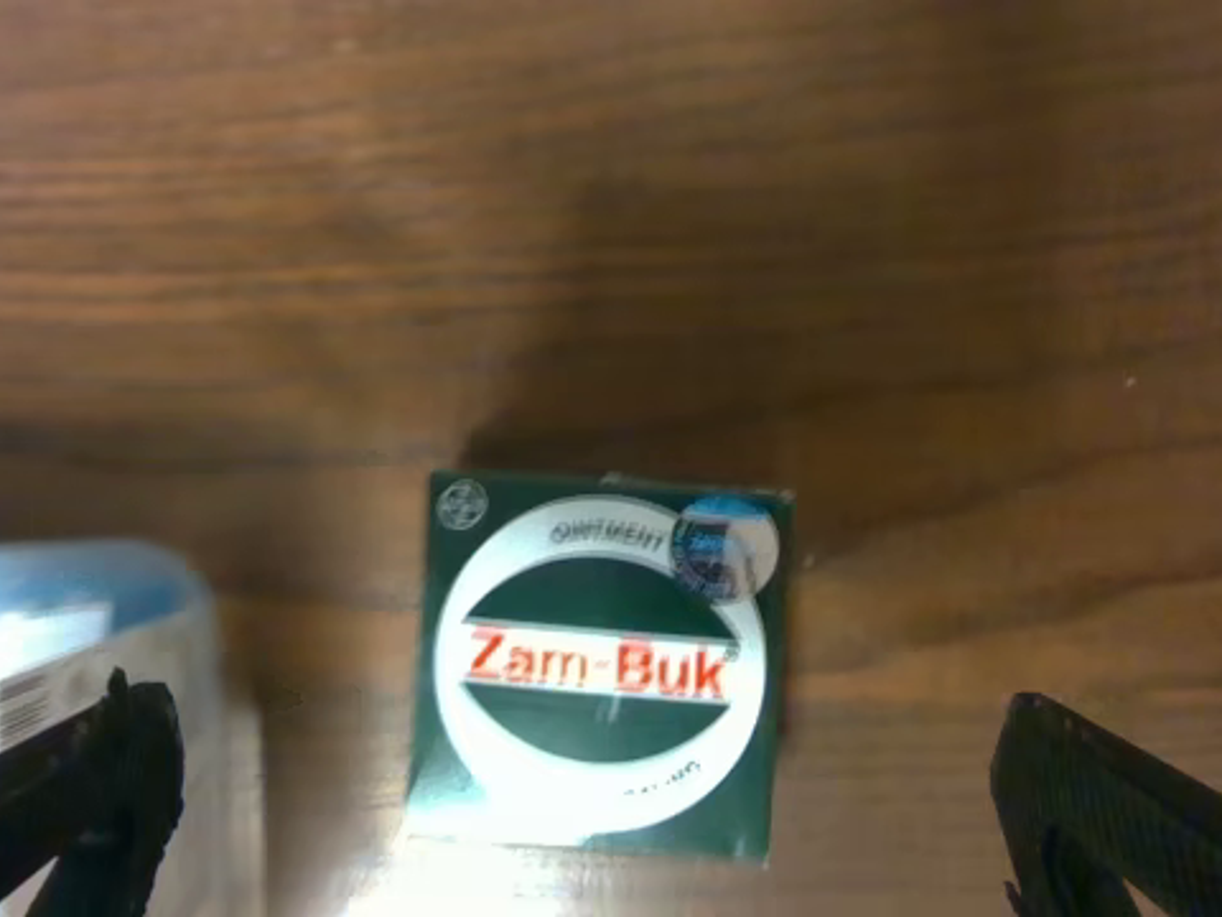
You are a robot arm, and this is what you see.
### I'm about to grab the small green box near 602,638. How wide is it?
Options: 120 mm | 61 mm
61 mm

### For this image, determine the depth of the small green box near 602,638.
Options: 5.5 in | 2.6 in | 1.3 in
5.5 in

